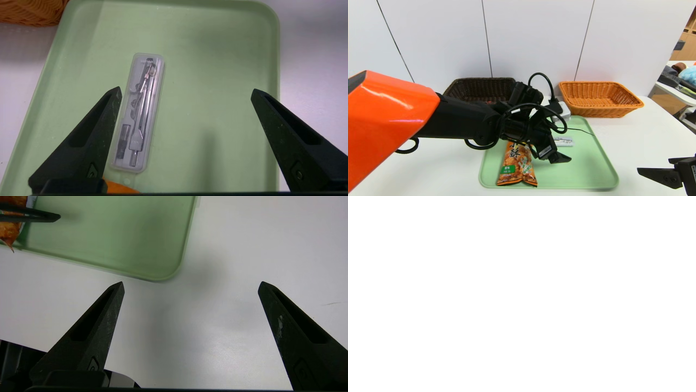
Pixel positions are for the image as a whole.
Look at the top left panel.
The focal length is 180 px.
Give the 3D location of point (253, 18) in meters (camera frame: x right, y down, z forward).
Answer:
(0.098, -0.099, 0.214)

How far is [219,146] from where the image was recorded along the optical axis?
0.180 m

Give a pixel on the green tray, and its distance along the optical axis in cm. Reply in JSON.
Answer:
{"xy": [217, 54], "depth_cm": 20.6}

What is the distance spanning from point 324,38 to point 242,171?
18.1 centimetres

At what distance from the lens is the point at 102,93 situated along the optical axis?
0.204 m

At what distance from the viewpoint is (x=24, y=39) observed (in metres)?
0.233

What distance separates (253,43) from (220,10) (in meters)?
0.061

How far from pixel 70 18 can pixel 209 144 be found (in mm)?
238

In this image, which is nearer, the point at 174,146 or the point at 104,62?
the point at 174,146

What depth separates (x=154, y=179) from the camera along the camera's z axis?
0.578 feet

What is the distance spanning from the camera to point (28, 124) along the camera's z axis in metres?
0.194

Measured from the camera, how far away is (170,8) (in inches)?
8.95

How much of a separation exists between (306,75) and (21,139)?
321mm

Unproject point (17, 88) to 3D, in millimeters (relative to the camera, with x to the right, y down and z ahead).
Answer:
(-195, -13, 216)

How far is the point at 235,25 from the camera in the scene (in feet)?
0.701

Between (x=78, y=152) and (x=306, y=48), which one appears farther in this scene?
(x=306, y=48)

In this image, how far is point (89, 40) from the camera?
0.225 metres

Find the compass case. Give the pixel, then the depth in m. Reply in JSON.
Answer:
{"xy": [141, 113], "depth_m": 0.184}

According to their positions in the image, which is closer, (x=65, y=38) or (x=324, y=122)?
(x=324, y=122)
